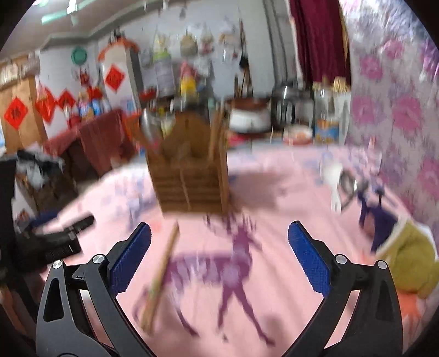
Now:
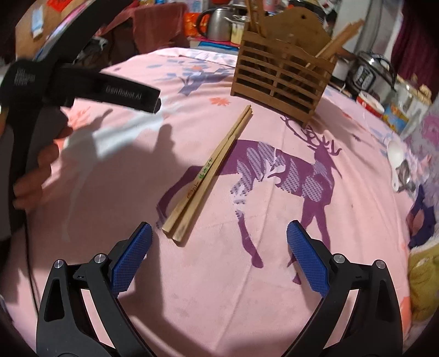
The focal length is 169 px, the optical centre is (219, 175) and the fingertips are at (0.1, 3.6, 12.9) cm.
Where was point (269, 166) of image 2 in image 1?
[193, 274]
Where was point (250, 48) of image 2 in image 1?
[158, 175]
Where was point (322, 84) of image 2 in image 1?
[221, 179]
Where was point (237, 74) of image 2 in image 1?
[160, 196]
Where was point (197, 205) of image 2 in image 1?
[153, 312]
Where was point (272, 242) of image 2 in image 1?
[202, 320]
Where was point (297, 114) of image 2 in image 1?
[214, 208]
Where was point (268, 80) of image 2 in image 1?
[181, 193]
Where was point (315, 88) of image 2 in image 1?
[218, 183]
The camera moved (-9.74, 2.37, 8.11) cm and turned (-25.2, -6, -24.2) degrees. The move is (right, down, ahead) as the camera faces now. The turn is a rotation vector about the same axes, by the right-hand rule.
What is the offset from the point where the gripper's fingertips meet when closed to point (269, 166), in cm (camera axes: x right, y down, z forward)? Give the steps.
Match in image 1: (193, 274)
Lens distortion: too large to triangulate
Depth by eye ≈ 17.3 cm
Right of the camera = (x − centre x) × depth ÷ focal length = (269 − 219) × 17.3 ÷ 169 = 5.1 cm
Down from the camera = (y − centre y) × depth ÷ focal length = (166 − 175) × 17.3 ÷ 169 = -0.9 cm
From the fingertips = (right, down, depth) − fingertips = (5.1, -0.9, 17.3) − (0.1, 3.6, 12.9) = (5.0, -4.5, 4.4) cm
Between the fingers? no
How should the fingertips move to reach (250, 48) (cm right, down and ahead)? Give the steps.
Match in image 1: (158, 175)
Lens distortion: too large to triangulate
Depth by eye ≈ 20.1 cm
Right of the camera ≈ 4.7 cm
Down from the camera ≈ -19.3 cm
From the fingertips = (right, down, depth) − fingertips = (4.7, -19.3, 20.1) − (0.1, 3.6, 12.9) = (4.6, -22.9, 7.2) cm
Between the fingers? no
